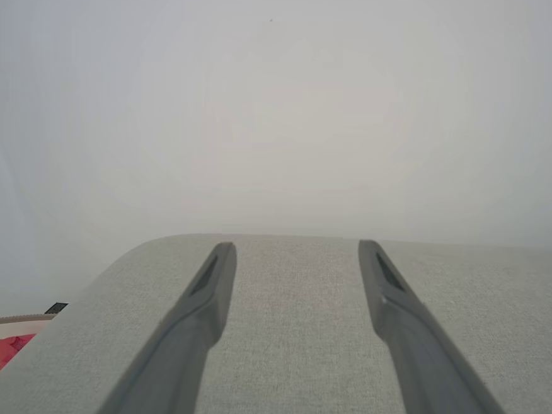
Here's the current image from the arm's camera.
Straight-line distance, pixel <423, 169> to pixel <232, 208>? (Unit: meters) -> Around 0.424 m, point to point.
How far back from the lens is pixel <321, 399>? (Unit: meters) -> Around 0.244 m.
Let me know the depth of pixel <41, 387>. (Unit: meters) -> Maybe 0.275 m.
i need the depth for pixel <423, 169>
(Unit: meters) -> 0.631 m from the camera.
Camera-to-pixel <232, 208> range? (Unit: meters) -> 0.713 m.
